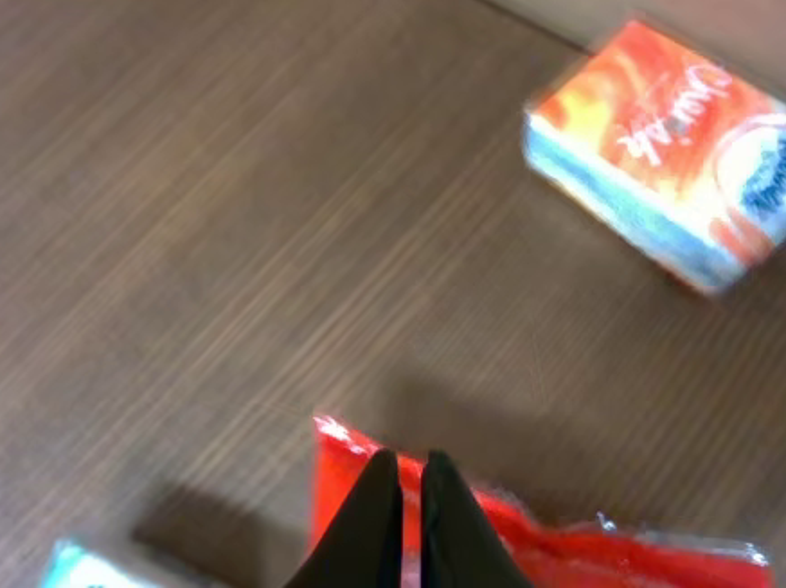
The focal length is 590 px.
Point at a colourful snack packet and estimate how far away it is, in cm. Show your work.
Position in the image: (693, 162)
Opposite edges: (616, 229), (729, 74)
Apparent size = sqrt((729 - 616)**2 + (229 - 74)**2) = 192 px
Actual size ~ 5.5 cm
Distance = focal length * actual size / apparent size = 590 * 5.5 / 192 = 16.9 cm
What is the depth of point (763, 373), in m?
0.16
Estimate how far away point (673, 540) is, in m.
0.15
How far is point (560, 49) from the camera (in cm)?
21.1
